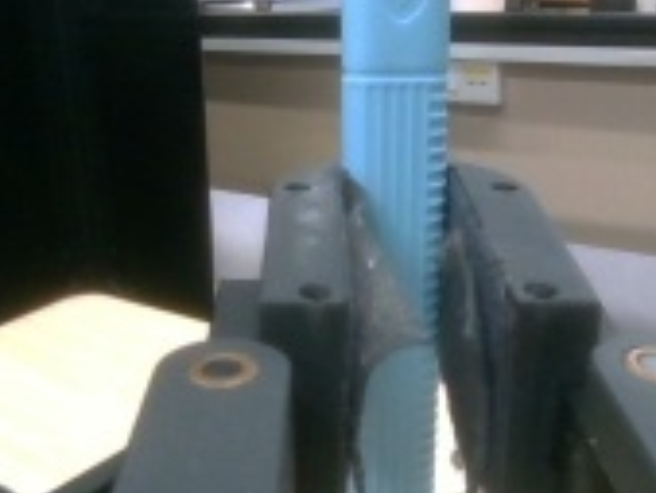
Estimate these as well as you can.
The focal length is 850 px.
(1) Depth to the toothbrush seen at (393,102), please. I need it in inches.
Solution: 3.6 inches.
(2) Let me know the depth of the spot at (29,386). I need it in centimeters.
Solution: 51.5 centimeters.
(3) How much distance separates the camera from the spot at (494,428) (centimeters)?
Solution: 8.1 centimeters.
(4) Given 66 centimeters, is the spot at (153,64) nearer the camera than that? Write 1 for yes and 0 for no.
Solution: 0
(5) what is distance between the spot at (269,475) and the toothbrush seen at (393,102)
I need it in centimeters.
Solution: 4.5 centimeters.
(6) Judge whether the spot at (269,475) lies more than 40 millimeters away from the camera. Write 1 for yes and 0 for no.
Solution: 1
